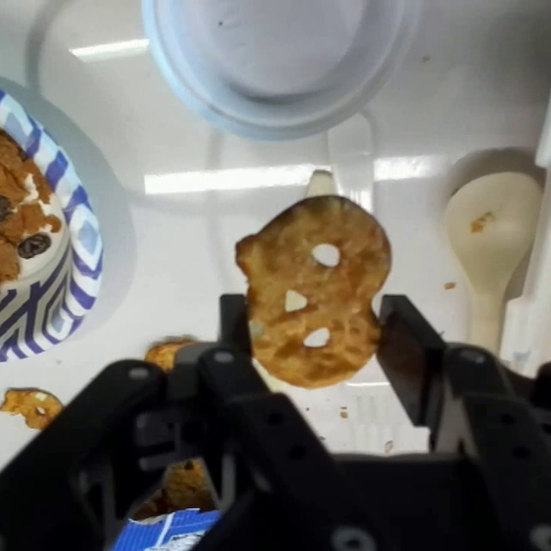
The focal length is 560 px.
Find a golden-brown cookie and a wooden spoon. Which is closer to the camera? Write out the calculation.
Golden-brown cookie: pixel (315, 263), depth ≈ 15.7 cm
Wooden spoon: pixel (492, 229), depth ≈ 23.1 cm
Compare the depths: 15.7 < 23.1
Closer: golden-brown cookie
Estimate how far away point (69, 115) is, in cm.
24.0
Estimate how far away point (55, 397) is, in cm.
34.2
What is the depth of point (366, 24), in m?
0.195
